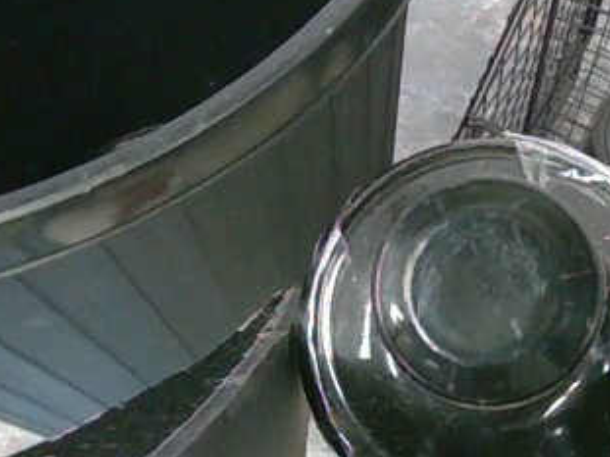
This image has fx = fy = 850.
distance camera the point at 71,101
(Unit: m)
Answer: 0.421 m
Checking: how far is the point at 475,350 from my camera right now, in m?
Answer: 0.114 m
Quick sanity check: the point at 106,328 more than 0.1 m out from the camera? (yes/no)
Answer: yes
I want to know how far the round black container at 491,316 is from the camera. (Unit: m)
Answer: 0.115 m
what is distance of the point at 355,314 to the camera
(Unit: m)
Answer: 0.121 m
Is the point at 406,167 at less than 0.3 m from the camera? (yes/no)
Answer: yes
